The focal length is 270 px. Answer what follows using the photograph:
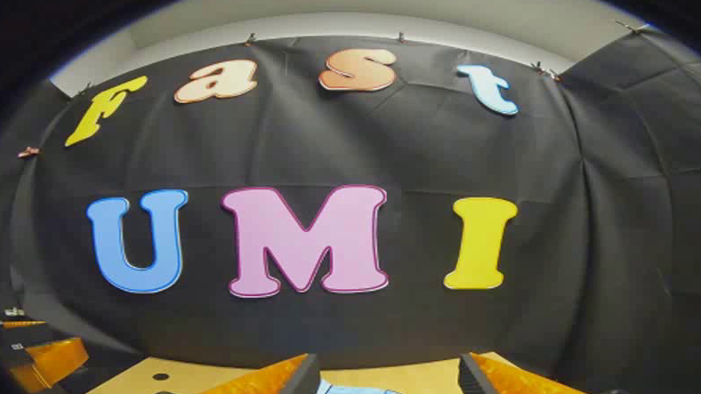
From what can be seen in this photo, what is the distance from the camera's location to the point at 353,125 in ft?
2.063

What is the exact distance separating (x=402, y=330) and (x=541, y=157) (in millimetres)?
703

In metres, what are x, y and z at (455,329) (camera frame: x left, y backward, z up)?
(-0.286, -0.610, -0.401)

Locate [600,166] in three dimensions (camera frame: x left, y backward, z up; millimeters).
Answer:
(-750, -543, 187)

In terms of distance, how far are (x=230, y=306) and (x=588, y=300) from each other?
102.1cm

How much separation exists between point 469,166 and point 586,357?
77.0 centimetres

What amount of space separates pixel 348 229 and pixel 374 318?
0.841 feet

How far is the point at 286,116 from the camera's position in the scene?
618mm

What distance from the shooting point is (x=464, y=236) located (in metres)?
0.615

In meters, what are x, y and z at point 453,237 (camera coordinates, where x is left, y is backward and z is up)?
(-0.249, -0.617, -0.107)

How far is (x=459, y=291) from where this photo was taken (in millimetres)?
613

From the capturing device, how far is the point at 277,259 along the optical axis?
0.571 m

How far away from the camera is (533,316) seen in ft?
1.970

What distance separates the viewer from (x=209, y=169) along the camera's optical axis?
1.946 feet

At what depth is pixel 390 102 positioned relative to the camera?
2.078 ft

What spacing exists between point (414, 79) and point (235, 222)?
0.603 m

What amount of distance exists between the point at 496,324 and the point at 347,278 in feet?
1.591

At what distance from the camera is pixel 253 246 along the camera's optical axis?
56.5 cm
